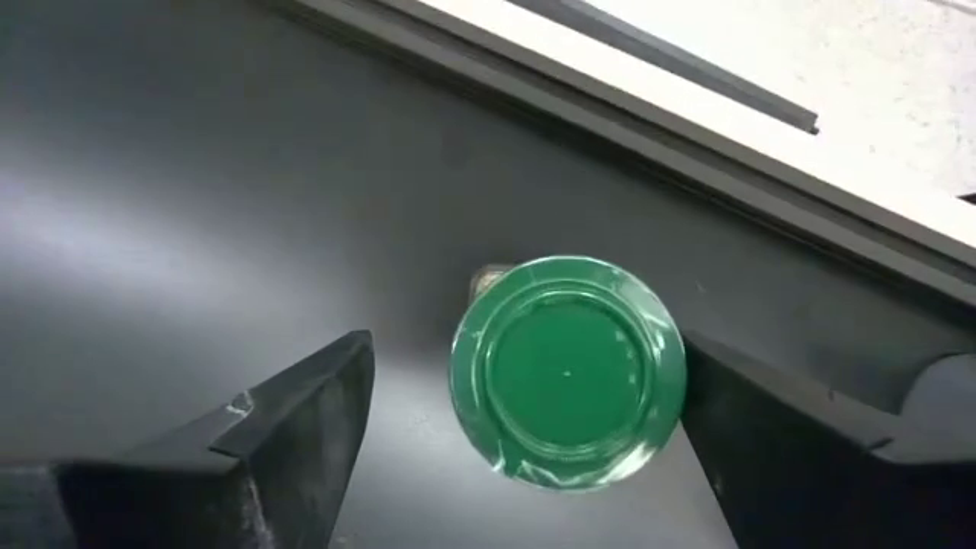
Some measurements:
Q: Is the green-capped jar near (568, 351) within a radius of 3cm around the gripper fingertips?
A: yep
